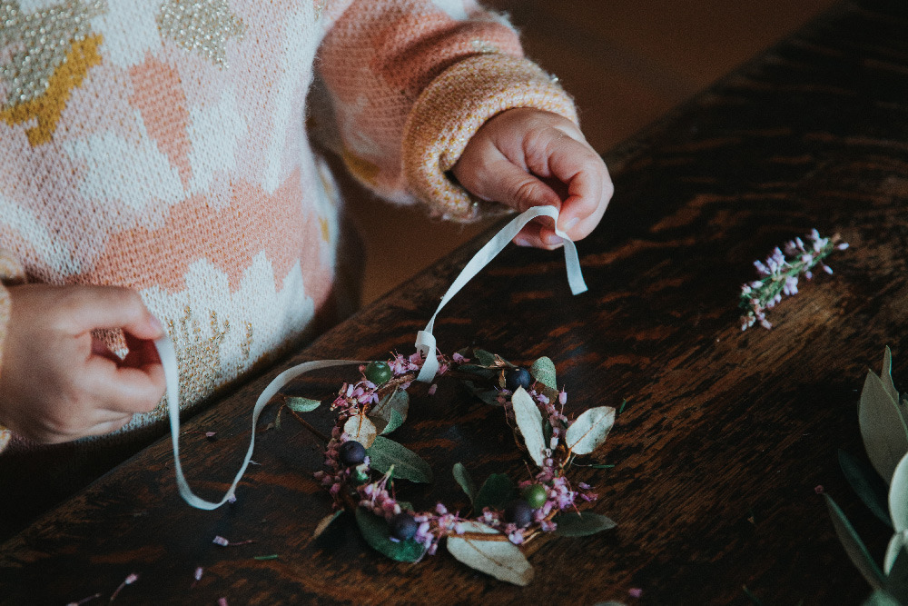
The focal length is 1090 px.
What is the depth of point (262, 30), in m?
0.447
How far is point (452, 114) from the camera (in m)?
0.474
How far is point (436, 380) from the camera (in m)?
0.419
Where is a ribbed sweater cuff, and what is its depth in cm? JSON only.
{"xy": [465, 117], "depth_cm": 47.1}
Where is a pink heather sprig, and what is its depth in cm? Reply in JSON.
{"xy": [784, 275], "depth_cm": 45.3}
